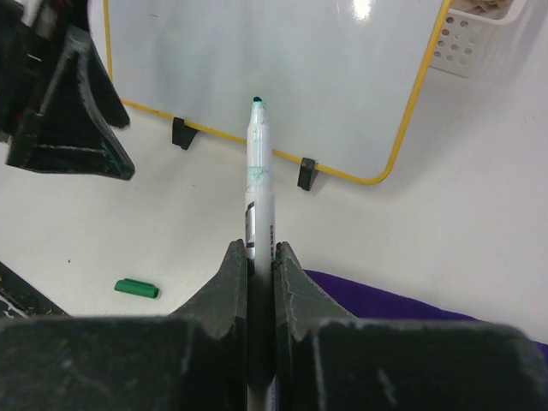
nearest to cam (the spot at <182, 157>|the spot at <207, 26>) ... the spot at <207, 26>
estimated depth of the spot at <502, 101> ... 42.5 cm
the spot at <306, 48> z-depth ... 32.9 cm
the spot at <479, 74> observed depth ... 44.5 cm
